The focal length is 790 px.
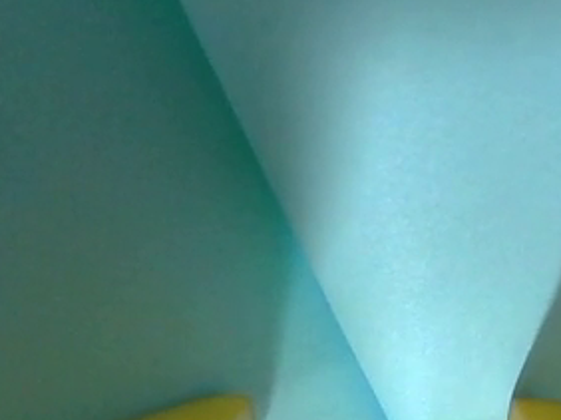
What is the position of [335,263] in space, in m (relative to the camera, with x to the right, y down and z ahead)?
(0.006, 0.006, 0.084)

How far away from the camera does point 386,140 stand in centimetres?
7.6

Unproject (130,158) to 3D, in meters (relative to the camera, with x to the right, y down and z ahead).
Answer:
(-0.014, -0.005, 0.075)

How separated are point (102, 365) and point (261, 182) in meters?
0.024

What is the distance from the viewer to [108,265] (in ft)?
0.254

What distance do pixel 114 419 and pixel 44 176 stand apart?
0.027 metres

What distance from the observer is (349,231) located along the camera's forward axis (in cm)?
8.2

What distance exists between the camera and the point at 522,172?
0.076 meters

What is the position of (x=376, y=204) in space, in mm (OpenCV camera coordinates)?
(10, -1, 79)

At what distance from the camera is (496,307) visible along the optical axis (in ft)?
0.275

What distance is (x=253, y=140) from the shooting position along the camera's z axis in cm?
7.8

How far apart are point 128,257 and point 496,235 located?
0.121 ft

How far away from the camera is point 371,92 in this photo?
0.074 m

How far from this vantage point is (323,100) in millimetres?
74

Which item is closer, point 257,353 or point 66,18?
point 66,18

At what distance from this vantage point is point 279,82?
0.243 feet

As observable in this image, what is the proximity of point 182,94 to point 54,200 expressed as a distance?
0.015 metres
